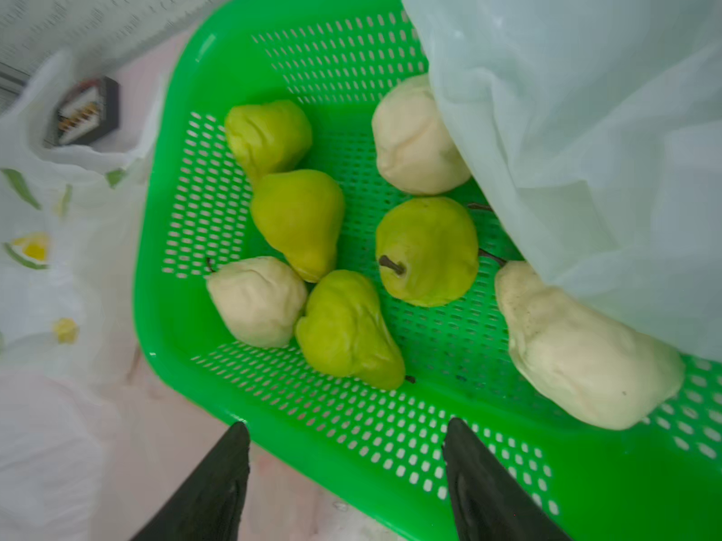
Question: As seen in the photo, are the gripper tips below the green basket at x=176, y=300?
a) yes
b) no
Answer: a)

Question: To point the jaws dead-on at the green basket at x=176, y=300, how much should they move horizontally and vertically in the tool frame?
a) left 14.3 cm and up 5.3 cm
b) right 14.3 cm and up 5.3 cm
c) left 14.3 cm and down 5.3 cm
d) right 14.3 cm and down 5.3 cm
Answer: c)

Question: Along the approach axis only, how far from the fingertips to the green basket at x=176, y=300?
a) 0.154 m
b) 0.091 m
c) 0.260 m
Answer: a)

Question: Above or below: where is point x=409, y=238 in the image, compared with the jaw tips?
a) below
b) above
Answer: b)

